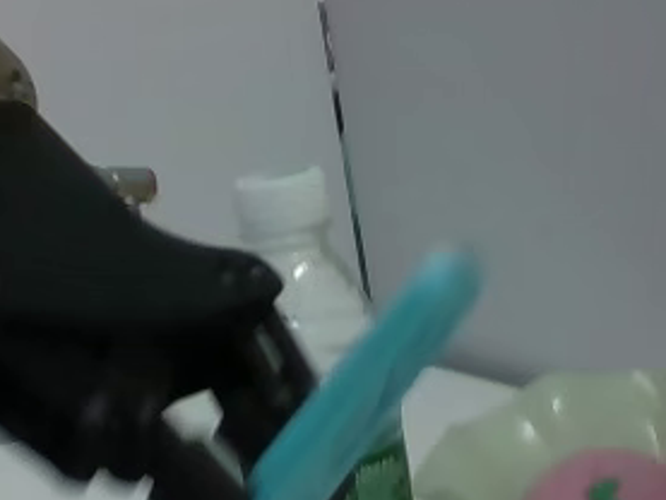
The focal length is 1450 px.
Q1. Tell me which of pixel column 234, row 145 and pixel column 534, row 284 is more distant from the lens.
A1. Pixel column 234, row 145.

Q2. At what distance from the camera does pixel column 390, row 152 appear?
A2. 0.924m.

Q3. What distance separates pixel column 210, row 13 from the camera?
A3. 0.923m.

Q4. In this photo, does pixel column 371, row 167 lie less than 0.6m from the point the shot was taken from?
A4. No.

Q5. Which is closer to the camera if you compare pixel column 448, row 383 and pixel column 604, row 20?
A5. Pixel column 604, row 20.

